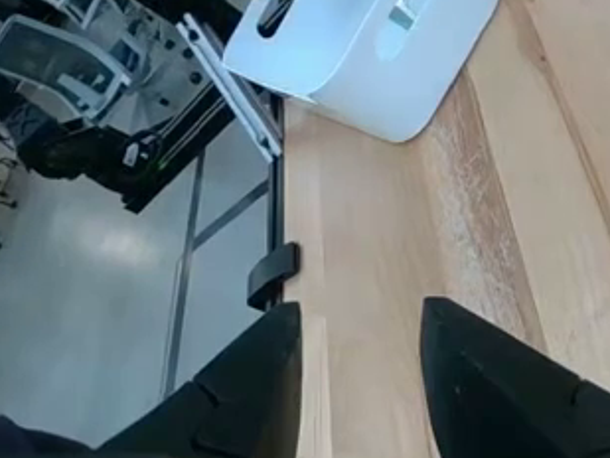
Checking: how far is pixel (354,166) from my camera right now? (in millimeters) Reply in plain English.
The estimated depth of pixel (354,166) from the camera is 459 mm.
Checking: how far is pixel (486,423) from my camera right now? (in millimeters) Reply in plain English.
The estimated depth of pixel (486,423) from the camera is 78 mm.
Checking: how far is pixel (559,401) from my camera right now? (in millimeters) Reply in plain English.
The estimated depth of pixel (559,401) from the camera is 69 mm.
Checking: how far is pixel (103,115) from my camera right now? (in millimeters) Reply in plain English.
The estimated depth of pixel (103,115) from the camera is 3418 mm.
Checking: how far is pixel (263,2) from my camera right now? (in millimeters) Reply in plain English.
The estimated depth of pixel (263,2) from the camera is 528 mm.
